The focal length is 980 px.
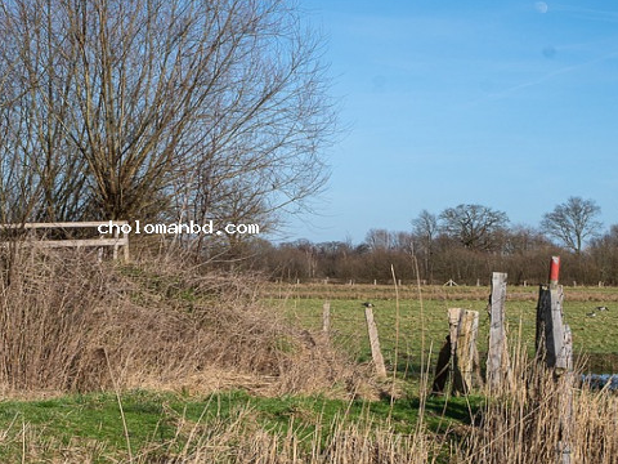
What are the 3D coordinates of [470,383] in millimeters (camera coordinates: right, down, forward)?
(2391, 2279, 15316)

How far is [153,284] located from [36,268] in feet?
8.58

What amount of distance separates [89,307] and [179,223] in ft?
30.3

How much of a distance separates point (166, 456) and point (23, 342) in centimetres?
506

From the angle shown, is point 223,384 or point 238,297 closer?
point 223,384

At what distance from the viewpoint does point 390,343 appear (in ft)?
84.5

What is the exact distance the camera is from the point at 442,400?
13.9 metres

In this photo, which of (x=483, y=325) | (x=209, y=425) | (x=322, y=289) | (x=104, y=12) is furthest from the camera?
(x=322, y=289)

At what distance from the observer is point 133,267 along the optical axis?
57.4 ft

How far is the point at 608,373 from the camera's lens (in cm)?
2144

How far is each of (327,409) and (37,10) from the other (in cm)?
1574

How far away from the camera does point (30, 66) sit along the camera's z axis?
80.7 feet

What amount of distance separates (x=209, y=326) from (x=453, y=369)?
437cm

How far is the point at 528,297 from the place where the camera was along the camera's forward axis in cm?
4378

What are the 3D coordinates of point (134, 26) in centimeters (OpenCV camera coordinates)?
(-440, -519, 2445)

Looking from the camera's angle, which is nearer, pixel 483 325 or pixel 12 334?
pixel 12 334

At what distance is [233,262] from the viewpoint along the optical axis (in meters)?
18.8

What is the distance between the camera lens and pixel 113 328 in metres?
15.0

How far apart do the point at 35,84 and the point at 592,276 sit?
4085 centimetres

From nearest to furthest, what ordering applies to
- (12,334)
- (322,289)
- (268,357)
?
1. (12,334)
2. (268,357)
3. (322,289)

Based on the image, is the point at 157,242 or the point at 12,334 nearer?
the point at 12,334

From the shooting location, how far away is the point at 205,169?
2469 centimetres

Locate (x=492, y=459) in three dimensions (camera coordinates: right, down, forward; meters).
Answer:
(1.64, 2.06, 9.26)
